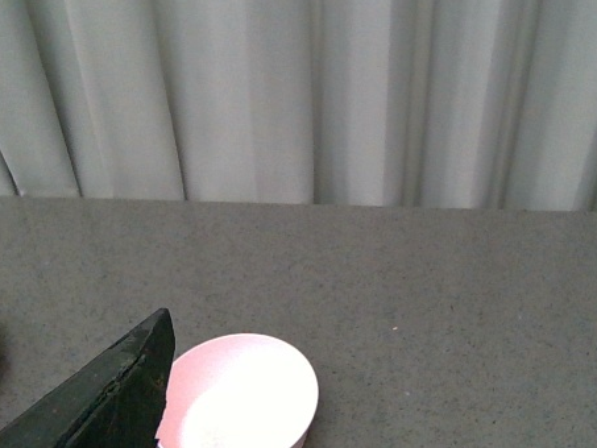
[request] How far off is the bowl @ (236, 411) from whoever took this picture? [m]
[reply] Roughly 0.434 m.
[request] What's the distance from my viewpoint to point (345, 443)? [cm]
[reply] Roughly 40.5 cm.
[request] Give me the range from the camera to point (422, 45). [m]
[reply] Roughly 0.620 m.
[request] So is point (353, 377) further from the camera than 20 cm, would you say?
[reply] Yes.
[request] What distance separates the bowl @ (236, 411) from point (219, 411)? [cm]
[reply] Roughly 1.4 cm.
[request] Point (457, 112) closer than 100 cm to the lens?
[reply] Yes.
